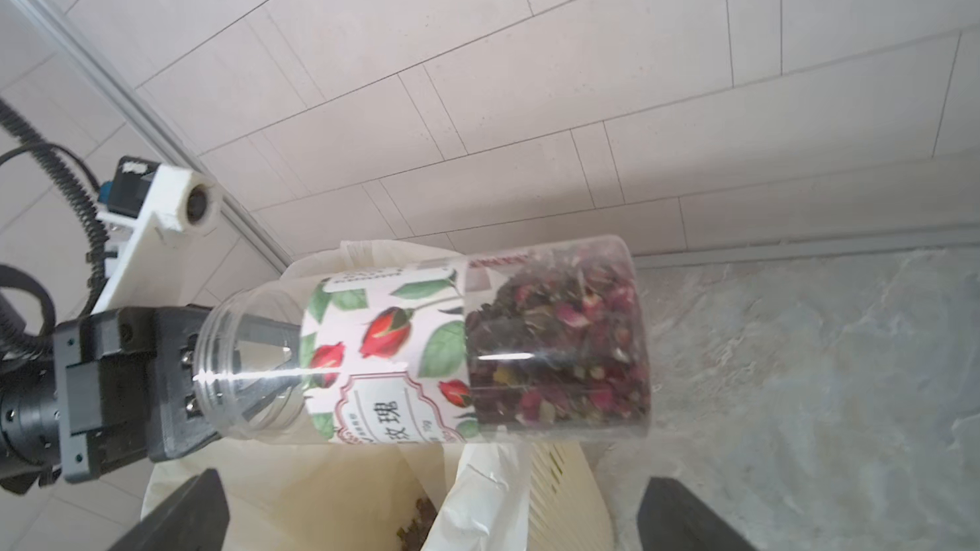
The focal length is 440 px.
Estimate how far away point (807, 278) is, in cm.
47.5
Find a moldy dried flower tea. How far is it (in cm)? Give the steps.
Location: (558, 350)
Endpoints: (466, 344), (645, 333)
Span in pixels = √((645 − 466)² + (344 − 333)²) = 179 px
Real span ≈ 5.2 cm
Depth = focal length × real span / span in pixels = 440 × 5.2 / 179 = 12.8 cm
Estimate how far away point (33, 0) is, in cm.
61.6
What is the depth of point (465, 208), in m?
0.67
